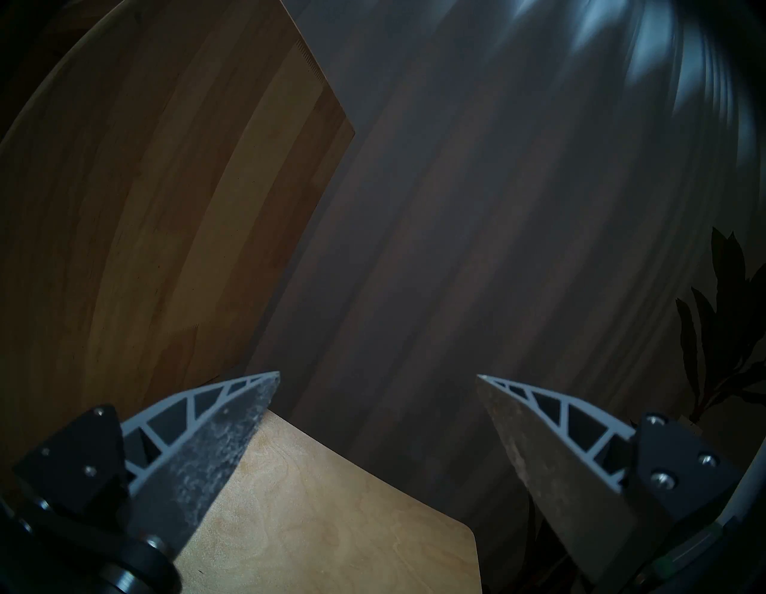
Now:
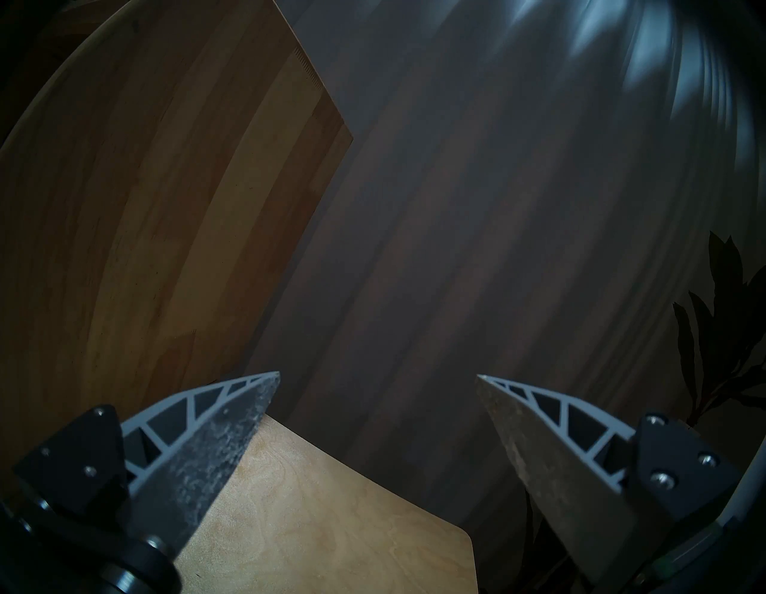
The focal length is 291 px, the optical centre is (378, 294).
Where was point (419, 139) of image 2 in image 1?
[420, 135]
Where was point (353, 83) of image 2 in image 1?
[354, 79]
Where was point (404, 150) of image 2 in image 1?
[405, 145]
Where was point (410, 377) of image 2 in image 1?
[412, 373]
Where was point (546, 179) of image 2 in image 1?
[548, 174]
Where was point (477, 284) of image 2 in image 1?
[479, 280]
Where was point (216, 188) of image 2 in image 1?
[218, 181]
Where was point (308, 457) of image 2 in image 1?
[311, 452]
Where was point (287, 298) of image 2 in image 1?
[288, 295]
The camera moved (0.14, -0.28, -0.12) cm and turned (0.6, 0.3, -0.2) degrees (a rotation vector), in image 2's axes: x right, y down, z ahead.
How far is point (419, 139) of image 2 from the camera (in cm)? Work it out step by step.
In image 1: (420, 135)
Lens distortion: small
Without the rotation = (420, 135) rotated by (-0.6, -0.3, 0.2) degrees = (419, 139)
Disparity in x = 419 − 419 = 0 px, too small to triangulate
Depth ≈ 84.2 cm
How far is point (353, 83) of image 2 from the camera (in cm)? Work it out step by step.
In image 1: (354, 79)
Lens distortion: too large to triangulate
Depth ≈ 85.7 cm
